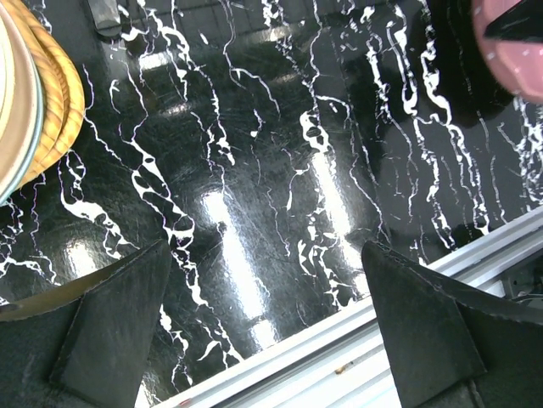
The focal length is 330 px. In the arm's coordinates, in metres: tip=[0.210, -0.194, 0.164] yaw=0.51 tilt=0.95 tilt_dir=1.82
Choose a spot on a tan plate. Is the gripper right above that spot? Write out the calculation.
Tan plate: at (15, 140)
Where the gripper would land: (211, 235)
Offset right in the image ≈ -0.126 m
Offset up in the image ≈ 0.058 m
Image right, in the arm's axes = (cos(yaw), sin(yaw)) = (cos(0.51), sin(0.51)) = (0.873, 0.488)
Image up, in the arm's axes = (-sin(yaw), cos(yaw)) = (-0.488, 0.873)
Move = offset right * image right + offset up * image up = -0.126 * (0.873, 0.488) + 0.058 * (-0.488, 0.873) = (-0.138, -0.011) m
Target = tip + move = (0.210, -0.194) + (-0.138, -0.011) = (0.072, -0.205) m
Length of the move = sqrt((-0.138)^2 + (-0.011)^2) = 0.138 m
Lined up (within 0.02 m)? 0.138 >= 0.02, so no
